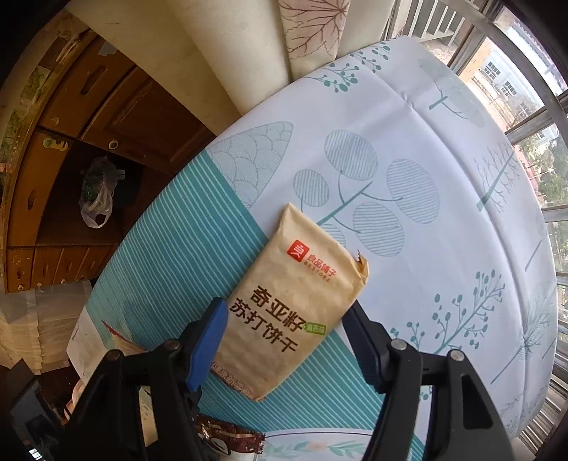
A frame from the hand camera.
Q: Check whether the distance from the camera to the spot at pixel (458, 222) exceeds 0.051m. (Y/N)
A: Y
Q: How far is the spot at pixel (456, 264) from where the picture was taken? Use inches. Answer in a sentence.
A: The spot at pixel (456, 264) has a depth from the camera of 4.2in.
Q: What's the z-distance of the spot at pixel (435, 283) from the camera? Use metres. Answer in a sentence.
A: The spot at pixel (435, 283) lies at roughly 0.109m from the camera.
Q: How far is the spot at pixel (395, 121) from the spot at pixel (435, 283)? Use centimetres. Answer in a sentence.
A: From the spot at pixel (395, 121) to the spot at pixel (435, 283) it is 10.6cm.
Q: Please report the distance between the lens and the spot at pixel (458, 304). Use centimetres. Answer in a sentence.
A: From the viewpoint of this photo, the spot at pixel (458, 304) is 10.5cm away.
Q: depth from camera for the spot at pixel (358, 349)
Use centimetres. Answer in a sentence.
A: The spot at pixel (358, 349) is at a depth of 8.7cm.
